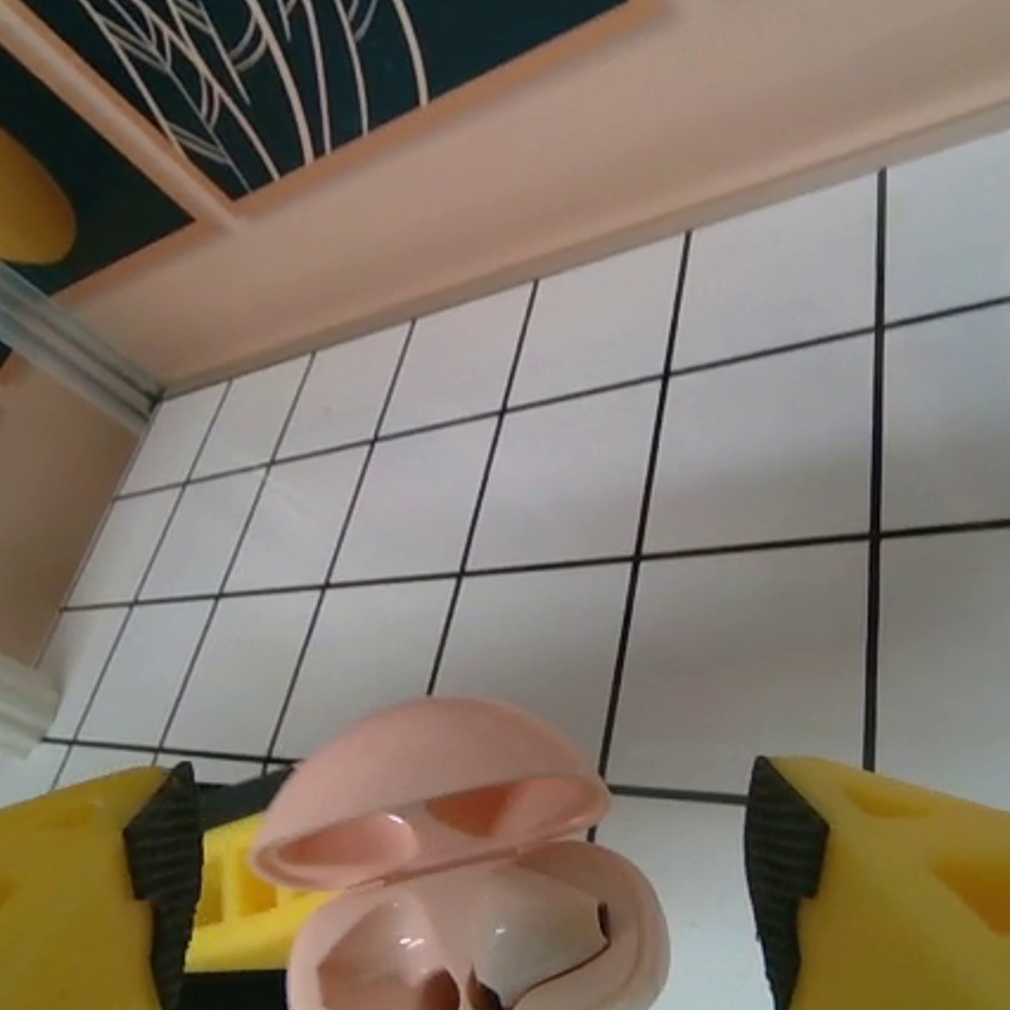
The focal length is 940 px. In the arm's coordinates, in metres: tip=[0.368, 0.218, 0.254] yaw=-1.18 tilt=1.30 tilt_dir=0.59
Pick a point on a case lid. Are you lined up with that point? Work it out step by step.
Case lid: at (437, 783)
Spot straight below the gripper: (649, 915)
Gap right in the picture ~ -0.012 m
Gap up in the picture ~ 0.011 m
Picture right, in the arm's axes = (cos(yaw), sin(yaw)) = (cos(-1.18), sin(-1.18)) = (0.381, -0.925)
Picture up, in the arm's axes = (-sin(yaw), cos(yaw)) = (0.925, 0.381)
Move = gap right * picture right + gap up * picture up = -0.012 * (0.381, -0.925) + 0.011 * (0.925, 0.381) = (0.006, 0.015) m
Target = tip + move = (0.368, 0.218) + (0.006, 0.015) = (0.374, 0.233) m
Length of the move = sqrt(0.006**2 + 0.015**2) = 0.016 m
Lined up (within 0.02 m)? 0.016 < 0.02, so yes
